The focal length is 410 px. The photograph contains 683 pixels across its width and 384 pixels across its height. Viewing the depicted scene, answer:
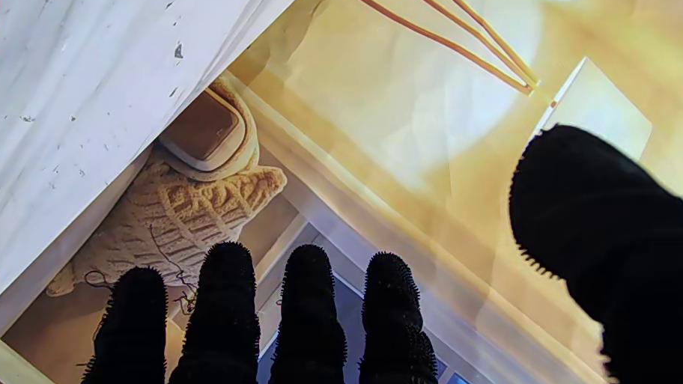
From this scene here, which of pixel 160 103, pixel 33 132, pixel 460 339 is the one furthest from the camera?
pixel 460 339

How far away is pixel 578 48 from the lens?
76.6cm

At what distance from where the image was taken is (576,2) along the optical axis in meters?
0.790

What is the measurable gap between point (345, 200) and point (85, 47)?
39.3cm

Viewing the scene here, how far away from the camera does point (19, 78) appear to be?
20.8 cm

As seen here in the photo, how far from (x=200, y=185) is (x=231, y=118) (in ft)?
0.346

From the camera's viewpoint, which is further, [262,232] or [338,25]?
[338,25]

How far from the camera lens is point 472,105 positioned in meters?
0.687

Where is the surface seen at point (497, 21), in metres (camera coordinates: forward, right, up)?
(0.738, 0.258, 0.286)

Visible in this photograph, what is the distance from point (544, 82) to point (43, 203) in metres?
0.740

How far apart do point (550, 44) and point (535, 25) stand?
0.042 m

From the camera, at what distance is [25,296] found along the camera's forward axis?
43.0 centimetres

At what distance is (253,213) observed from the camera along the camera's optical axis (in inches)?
21.65

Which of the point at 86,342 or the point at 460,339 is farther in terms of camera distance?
the point at 460,339

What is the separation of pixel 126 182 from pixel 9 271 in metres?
0.186

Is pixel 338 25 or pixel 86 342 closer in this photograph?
pixel 86 342

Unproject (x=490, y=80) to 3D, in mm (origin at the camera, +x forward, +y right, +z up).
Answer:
(707, 237, 180)

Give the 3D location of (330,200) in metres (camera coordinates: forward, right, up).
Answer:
(0.576, -0.017, -0.013)

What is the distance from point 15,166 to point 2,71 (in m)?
0.086

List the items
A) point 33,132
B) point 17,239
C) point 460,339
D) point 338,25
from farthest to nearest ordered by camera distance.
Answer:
point 338,25
point 460,339
point 17,239
point 33,132

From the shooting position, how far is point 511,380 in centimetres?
59.1

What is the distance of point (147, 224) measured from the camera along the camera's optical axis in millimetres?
515

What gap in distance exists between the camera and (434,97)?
674mm
